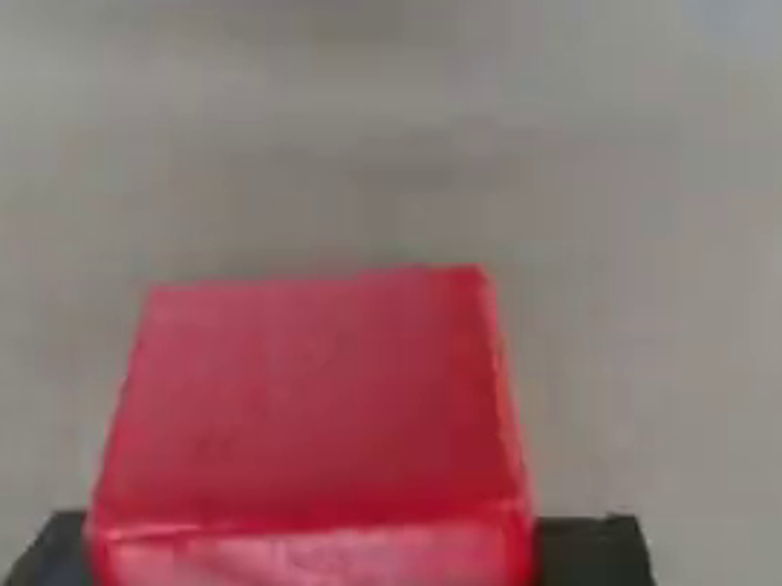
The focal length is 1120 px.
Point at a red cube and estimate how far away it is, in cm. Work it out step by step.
Position in the image: (350, 584)
Edge pixels: (93, 543), (528, 513)
Size in pixels = sqrt((528 - 93)**2 + (543 - 513)**2) = 436 px
Real size ~ 4.5 cm
Depth = focal length * real size / size in pixels = 1120 * 4.5 / 436 = 11.6 cm
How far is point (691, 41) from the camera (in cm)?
30.4
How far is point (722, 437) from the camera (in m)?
0.343
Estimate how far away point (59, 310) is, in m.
0.322
